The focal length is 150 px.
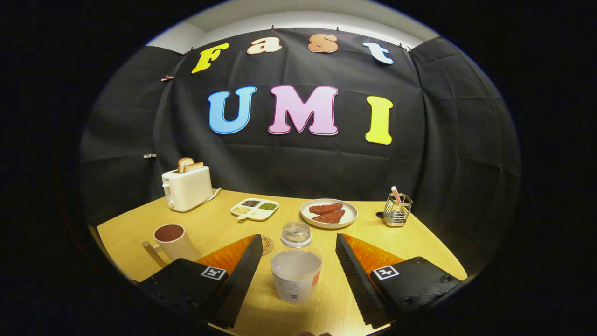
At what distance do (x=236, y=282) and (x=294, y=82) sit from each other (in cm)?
87.0

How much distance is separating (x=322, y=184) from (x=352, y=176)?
162 millimetres

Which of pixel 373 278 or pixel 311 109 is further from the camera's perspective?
pixel 311 109

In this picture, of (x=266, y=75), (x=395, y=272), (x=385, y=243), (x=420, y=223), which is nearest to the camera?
(x=395, y=272)

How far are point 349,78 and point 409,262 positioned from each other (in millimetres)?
905

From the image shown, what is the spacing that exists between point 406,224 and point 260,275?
18.45 inches

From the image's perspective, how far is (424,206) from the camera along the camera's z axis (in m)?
0.677

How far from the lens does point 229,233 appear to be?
0.353m

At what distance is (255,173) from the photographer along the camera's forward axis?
2.501 feet

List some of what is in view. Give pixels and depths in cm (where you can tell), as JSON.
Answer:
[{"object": "cup", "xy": [173, 241]}, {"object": "wire holder", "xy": [397, 210]}, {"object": "wooden table", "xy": [419, 242], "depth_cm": 29.0}, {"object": "plate", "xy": [329, 214], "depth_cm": 47.7}, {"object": "coaster", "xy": [267, 244], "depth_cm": 31.9}, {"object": "clear bottle", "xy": [295, 266]}]

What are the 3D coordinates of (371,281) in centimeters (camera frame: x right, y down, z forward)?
(4.1, 7.3, 6.2)

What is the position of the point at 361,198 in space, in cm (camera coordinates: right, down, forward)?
(31.4, 14.8, 75.8)

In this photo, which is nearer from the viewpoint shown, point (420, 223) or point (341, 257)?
point (341, 257)

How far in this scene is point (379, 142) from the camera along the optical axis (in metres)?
0.703

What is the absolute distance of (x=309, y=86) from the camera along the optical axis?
0.669 m

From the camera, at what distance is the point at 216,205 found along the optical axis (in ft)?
1.772

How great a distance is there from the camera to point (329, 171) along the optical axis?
0.740 m

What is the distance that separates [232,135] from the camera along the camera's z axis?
2.402ft
